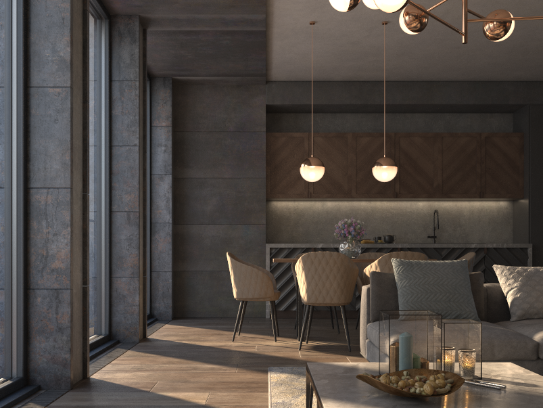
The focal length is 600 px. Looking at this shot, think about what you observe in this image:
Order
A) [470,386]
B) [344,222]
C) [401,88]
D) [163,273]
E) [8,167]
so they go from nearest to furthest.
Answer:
1. [470,386]
2. [8,167]
3. [344,222]
4. [163,273]
5. [401,88]

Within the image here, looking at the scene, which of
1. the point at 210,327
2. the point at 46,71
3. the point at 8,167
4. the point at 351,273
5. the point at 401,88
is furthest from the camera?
the point at 401,88

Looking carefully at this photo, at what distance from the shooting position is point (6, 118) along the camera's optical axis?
3.40 metres

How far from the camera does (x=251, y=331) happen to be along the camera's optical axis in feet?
20.3

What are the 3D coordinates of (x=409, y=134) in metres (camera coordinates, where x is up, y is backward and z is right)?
(0.91, -7.97, 1.81)

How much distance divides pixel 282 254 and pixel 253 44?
262 centimetres

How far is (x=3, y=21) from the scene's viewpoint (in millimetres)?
3415

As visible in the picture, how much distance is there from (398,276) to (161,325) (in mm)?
3574

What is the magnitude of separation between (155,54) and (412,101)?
131 inches

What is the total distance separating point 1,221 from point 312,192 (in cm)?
504

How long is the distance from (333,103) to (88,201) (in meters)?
4.61

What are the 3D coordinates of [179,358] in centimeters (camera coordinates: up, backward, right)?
(-120, -457, -72)

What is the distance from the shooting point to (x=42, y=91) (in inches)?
142

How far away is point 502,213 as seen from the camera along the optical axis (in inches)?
325

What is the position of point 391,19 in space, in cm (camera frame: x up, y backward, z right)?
(175, -589, 114)

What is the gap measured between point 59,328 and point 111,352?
143 cm

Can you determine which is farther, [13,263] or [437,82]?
[437,82]

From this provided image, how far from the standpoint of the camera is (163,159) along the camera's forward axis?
7.44 m

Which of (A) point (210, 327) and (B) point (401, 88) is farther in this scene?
(B) point (401, 88)

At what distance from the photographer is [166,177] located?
742 centimetres

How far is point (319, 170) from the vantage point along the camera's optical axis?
5.72m

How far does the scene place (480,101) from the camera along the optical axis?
7879 millimetres

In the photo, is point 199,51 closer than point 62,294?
No
